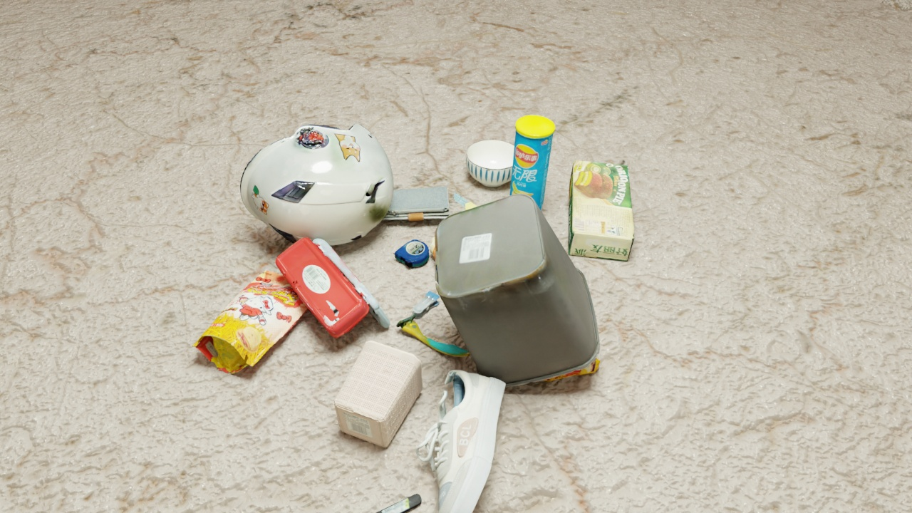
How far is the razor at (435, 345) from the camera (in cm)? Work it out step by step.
Edge pixels: (401, 321), (461, 357)
Actual size parallel to the image plane: about 11.1 cm
Size in the image = sqrt((461 - 401)^2 + (357 - 321)^2) = 70 px
Focal length: about 650 px
Distance = focal length * actual size / size in the image = 650 * 11.1 / 70 = 103.1 cm
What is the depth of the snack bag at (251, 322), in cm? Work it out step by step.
Edge pixels: (211, 361), (289, 283)
Actual size parallel to the image plane: about 17.8 cm
Size in the image = sqrt((289 - 211)^2 + (361 - 283)^2) = 110 px
Distance = focal length * actual size / size in the image = 650 * 17.8 / 110 = 105.2 cm
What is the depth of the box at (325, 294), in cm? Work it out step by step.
Edge pixels: (308, 237), (385, 328)
Actual size parallel to the image plane: about 19.9 cm
Size in the image = sqrt((385 - 308)^2 + (328 - 237)^2) = 119 px
Distance = focal length * actual size / size in the image = 650 * 19.9 / 119 = 108.7 cm
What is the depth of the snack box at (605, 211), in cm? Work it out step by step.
Edge pixels: (602, 162), (600, 258)
Actual size parallel to the image plane: about 18.8 cm
Size in the image = sqrt((602 - 600)^2 + (258 - 162)^2) = 96 px
Distance = focal length * actual size / size in the image = 650 * 18.8 / 96 = 127.3 cm
